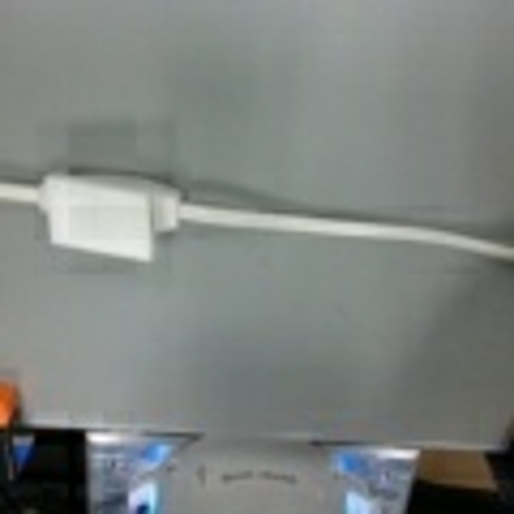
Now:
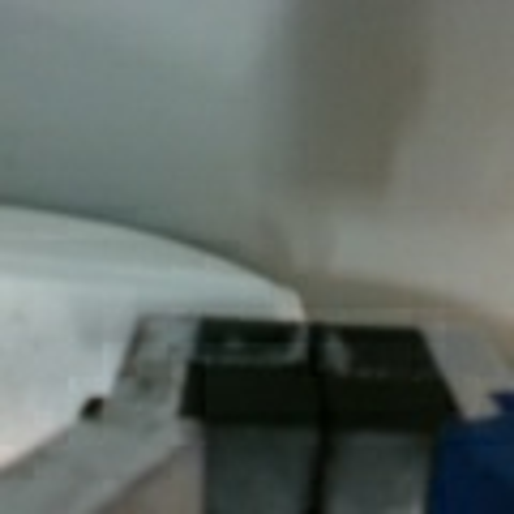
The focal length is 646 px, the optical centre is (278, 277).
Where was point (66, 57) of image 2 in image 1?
[107, 131]
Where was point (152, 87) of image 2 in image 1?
[129, 135]
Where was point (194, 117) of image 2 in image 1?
[141, 141]
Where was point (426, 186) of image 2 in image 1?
[206, 152]
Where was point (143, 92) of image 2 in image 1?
[127, 137]
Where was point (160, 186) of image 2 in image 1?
[135, 161]
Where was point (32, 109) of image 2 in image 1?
[99, 145]
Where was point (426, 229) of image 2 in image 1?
[209, 164]
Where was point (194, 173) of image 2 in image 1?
[143, 156]
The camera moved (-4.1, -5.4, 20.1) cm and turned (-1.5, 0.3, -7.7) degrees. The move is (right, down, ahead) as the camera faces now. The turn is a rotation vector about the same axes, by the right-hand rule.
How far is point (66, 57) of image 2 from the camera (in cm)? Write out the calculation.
Same point in image 1: (107, 131)
Lens distortion: small
Without the rotation = (107, 131) rotated by (1.5, -0.3, 7.7) degrees = (125, 91)
Disparity in x = 125 - 66 = 59 px
Pixels from centre = 125 - 278 = -153 px
Depth = (focal length · move right - pixels from centre · move ahead) / disparity = (646 · (-4.1) - (-153) · 20.1) / 59 = (-2648.6 - (-3075.3)) / 59 = 426.7 / 59 = 7.2 cm
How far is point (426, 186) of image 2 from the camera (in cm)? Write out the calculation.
Same point in image 1: (206, 152)
Lens distortion: small
Without the rotation = (206, 152) rotated by (1.5, -0.3, 7.7) degrees = (221, 126)
Disparity in x = 221 - 426 = -205 px
Pixels from centre = 221 - 278 = -57 px
Depth = (focal length · move right - pixels from centre · move ahead) / disparity = (646 · (-4.1) - (-57) · 20.1) / (-205) = (-2648.6 - (-1145.7)) / (-205) = -1502.9 / (-205) = 7.3 cm
